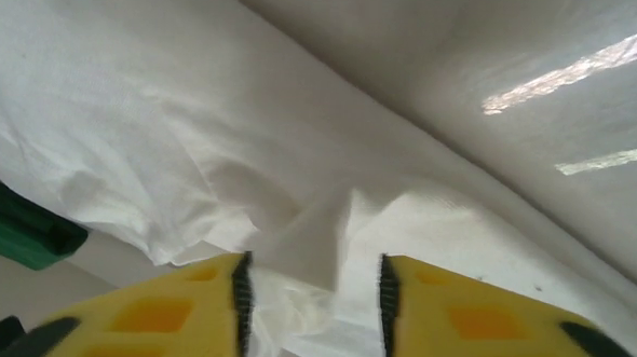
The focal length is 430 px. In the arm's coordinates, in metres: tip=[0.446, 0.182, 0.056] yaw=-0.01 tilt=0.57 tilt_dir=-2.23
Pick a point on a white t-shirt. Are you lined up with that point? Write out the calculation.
White t-shirt: pixel (183, 111)
Going straight down, the gripper lands at: (361, 156)
Offset right in the image ≈ -0.053 m
Offset up in the image ≈ -0.001 m
Image right, in the arm's axes = (cos(yaw), sin(yaw)) = (cos(-0.01), sin(-0.01)) = (1.000, -0.010)
Image up, in the arm's axes = (-sin(yaw), cos(yaw)) = (0.010, 1.000)
Move = offset right * image right + offset up * image up = -0.053 * (1.000, -0.010) + (-0.001) * (0.010, 1.000) = (-0.053, 0.000) m
New position = tip + move = (0.446, 0.182) + (-0.053, 0.000) = (0.393, 0.182) m
Length of the move = sqrt((-0.053)^2 + 0.000^2) = 0.053 m
Lined up (within 0.02 m)? 0.053 >= 0.02, so no
